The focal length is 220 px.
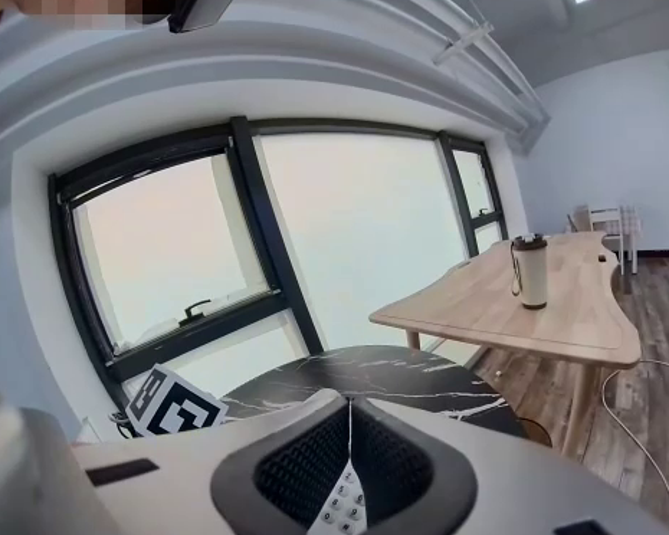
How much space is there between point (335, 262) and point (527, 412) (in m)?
1.309

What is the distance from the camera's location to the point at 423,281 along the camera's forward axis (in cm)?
152.9

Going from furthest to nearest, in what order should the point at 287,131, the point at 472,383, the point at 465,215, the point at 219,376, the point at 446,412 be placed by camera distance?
the point at 465,215 → the point at 287,131 → the point at 219,376 → the point at 472,383 → the point at 446,412

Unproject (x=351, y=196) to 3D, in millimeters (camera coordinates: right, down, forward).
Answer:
(100, -434, 1301)

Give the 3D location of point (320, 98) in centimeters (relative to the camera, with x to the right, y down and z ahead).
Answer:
(-8.7, -86.7, 98.8)

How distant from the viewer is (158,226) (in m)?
0.841

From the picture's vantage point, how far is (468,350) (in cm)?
133.8

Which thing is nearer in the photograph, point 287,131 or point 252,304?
point 252,304

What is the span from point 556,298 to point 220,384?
51.54 inches

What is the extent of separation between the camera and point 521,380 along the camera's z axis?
35.87 inches

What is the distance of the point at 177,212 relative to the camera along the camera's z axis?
88.1 centimetres

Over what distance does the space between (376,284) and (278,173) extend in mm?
838

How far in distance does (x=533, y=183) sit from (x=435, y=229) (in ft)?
7.469

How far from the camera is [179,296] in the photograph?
859 mm

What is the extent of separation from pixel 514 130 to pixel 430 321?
336.5cm

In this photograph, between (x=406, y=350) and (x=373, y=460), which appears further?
(x=406, y=350)

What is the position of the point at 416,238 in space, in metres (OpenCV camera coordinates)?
(0.597, -0.226, 1.528)

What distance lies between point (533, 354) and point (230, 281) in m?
1.103

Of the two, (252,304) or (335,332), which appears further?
(335,332)

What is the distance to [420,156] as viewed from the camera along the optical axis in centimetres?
166.2

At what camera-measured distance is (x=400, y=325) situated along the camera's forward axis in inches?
25.63

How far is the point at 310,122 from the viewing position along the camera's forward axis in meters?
1.148

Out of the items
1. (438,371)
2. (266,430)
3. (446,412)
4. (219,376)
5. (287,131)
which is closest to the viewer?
(266,430)
